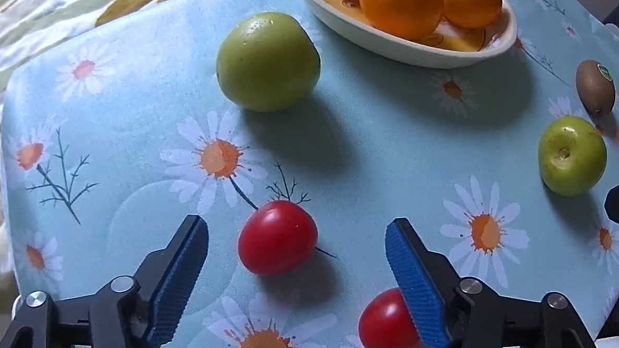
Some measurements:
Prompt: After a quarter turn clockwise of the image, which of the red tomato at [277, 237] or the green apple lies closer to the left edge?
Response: the red tomato

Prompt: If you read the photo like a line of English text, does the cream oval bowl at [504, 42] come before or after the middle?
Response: after

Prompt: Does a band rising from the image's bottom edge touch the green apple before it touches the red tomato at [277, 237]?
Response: no

